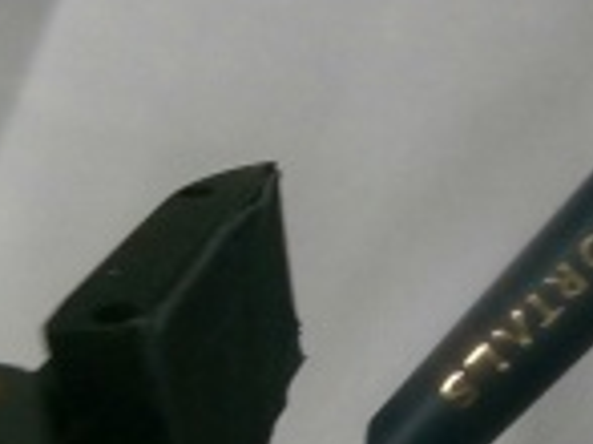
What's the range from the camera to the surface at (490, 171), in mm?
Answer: about 182 millimeters
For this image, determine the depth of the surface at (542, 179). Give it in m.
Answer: about 0.177 meters
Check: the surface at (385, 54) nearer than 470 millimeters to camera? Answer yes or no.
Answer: yes
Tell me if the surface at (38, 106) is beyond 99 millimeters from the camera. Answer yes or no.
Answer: yes
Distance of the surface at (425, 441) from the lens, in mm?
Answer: about 95 millimeters
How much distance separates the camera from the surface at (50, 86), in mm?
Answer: about 229 millimeters
